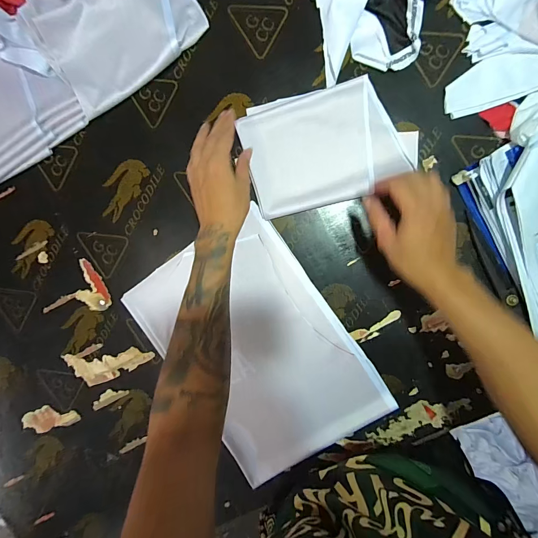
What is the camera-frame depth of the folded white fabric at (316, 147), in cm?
48.8
